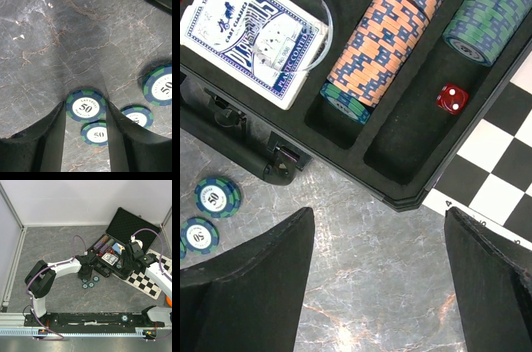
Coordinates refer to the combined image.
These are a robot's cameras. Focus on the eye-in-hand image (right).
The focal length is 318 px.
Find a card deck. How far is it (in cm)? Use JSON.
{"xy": [256, 40], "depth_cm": 21.3}
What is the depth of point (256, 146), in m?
0.286
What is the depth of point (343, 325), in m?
0.336
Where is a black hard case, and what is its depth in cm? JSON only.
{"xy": [403, 132], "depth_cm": 25.3}
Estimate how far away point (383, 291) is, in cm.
32.2
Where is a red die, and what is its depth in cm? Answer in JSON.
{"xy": [452, 98], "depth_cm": 22.8}
